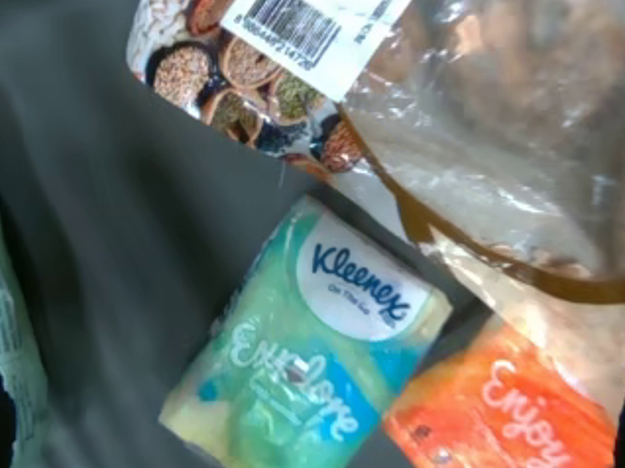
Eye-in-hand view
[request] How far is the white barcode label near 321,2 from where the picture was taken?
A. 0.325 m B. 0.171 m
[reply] B.
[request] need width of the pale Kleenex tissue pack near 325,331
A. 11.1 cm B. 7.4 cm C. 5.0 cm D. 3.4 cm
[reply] C.
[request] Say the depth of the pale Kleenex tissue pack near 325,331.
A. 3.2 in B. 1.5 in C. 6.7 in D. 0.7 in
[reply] C.
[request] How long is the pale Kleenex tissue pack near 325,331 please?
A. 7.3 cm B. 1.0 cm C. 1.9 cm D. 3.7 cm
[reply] A.
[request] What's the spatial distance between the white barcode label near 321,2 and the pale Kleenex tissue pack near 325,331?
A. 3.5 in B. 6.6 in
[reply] A.
